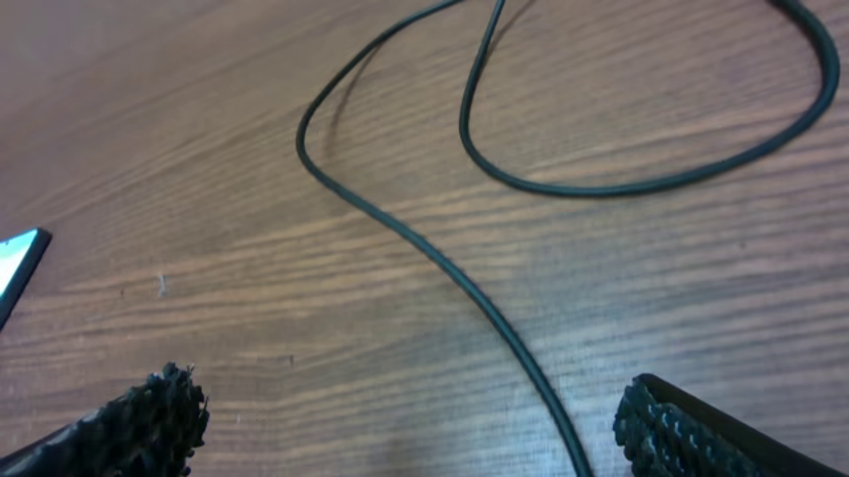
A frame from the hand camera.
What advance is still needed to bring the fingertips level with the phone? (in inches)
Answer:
Close to 8.5 inches.
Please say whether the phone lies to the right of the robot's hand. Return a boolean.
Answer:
False
